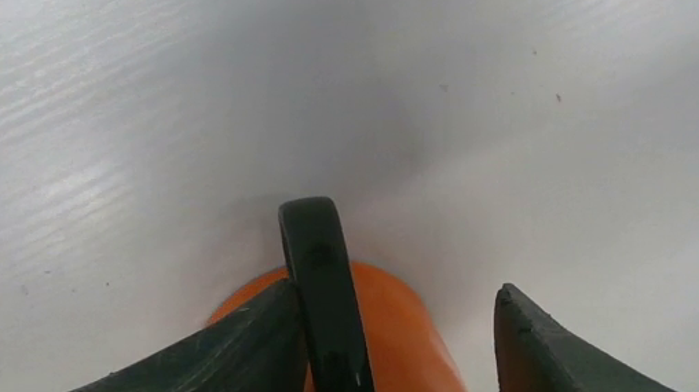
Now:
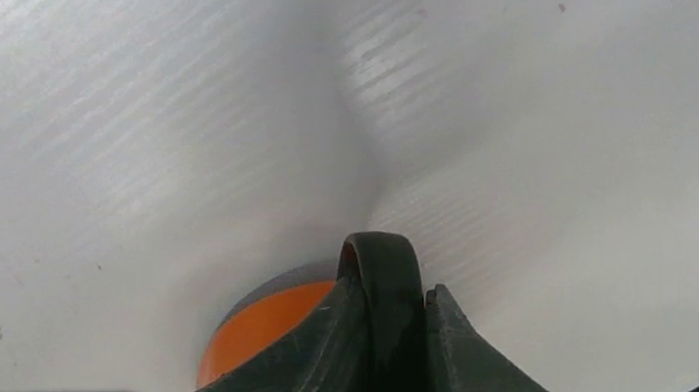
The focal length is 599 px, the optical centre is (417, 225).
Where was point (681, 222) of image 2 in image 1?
[631, 291]
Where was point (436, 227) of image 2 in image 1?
[425, 276]
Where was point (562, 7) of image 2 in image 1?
[559, 98]
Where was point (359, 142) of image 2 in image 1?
[371, 192]
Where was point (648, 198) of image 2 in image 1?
[607, 268]
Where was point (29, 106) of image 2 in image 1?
[76, 124]
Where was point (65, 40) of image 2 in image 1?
[125, 69]
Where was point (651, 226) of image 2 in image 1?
[606, 292]
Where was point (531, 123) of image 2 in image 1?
[520, 192]
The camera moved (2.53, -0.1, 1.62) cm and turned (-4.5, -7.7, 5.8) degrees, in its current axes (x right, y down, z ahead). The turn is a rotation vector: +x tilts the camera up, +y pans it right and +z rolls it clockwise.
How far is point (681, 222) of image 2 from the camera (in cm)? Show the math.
Match in image 1: (631, 291)
Lens distortion: small
Without the rotation = (631, 291) rotated by (4.5, 7.7, -5.8) degrees = (729, 219)
Disparity in x = 729 - 681 = 48 px
Pixels from centre = 729 - 417 = 312 px
Depth = (focal length × move right - pixels from centre × move ahead) / disparity = (599 × 2.53 - 312 × 1.62) / 48 = (1515.47 - 505.44) / 48 = 1010.03 / 48 = 21.0 cm
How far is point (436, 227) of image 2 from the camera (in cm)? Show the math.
Match in image 1: (425, 276)
Lens distortion: small
Without the rotation = (425, 276) rotated by (4.5, 7.7, -5.8) degrees = (509, 224)
Disparity in x = 509 - 436 = 73 px
Pixels from centre = 509 - 417 = 92 px
Depth = (focal length × move right - pixels from centre × move ahead) / disparity = (599 × 2.53 - 92 × 1.62) / 73 = (1515.47 - 149.04) / 73 = 1366.43 / 73 = 18.7 cm
